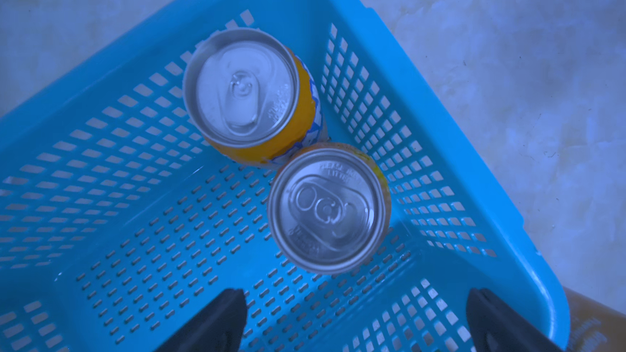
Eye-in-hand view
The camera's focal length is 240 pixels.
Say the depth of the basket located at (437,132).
0.124m

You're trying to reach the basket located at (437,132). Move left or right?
right

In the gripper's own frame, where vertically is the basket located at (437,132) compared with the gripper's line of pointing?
0.043m up

